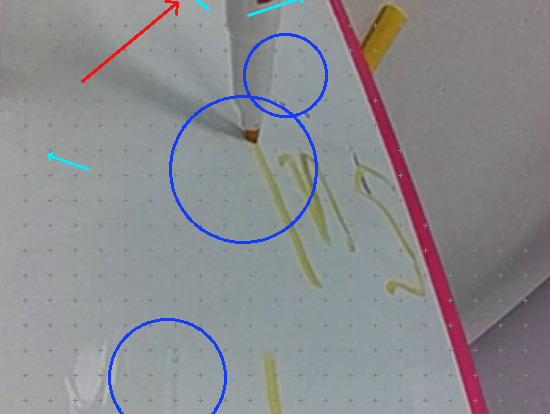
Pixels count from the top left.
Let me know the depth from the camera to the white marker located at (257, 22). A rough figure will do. about 116 mm
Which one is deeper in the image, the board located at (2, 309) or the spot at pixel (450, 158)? the spot at pixel (450, 158)
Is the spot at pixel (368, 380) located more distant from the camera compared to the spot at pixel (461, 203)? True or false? false
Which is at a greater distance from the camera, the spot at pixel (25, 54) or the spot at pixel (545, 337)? the spot at pixel (545, 337)
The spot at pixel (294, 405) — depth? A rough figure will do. about 113 mm
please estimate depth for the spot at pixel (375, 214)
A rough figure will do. about 168 mm
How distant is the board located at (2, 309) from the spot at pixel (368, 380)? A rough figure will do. about 78 mm
